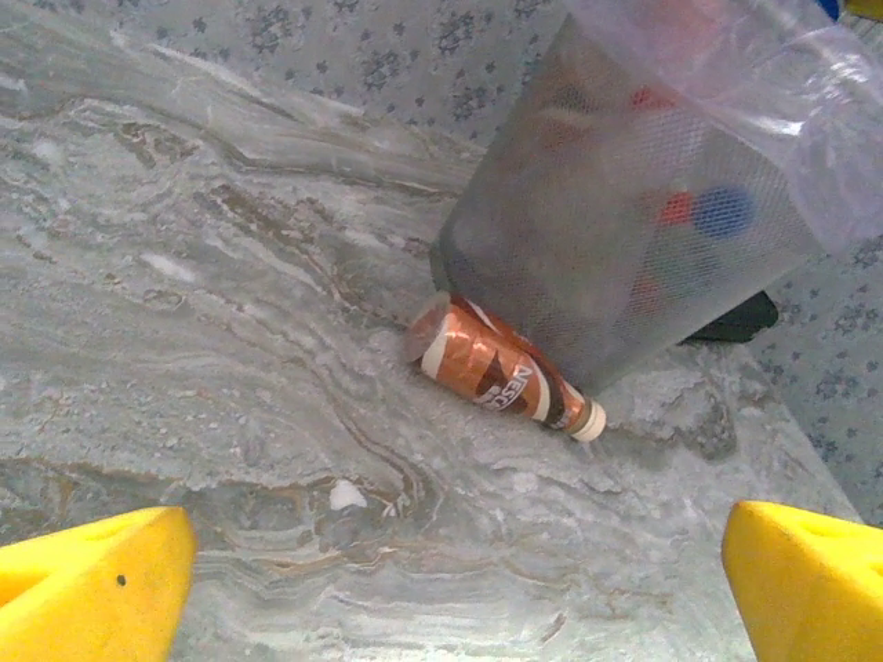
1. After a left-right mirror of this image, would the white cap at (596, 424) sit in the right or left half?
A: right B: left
B
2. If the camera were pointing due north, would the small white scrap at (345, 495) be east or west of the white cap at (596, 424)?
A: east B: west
B
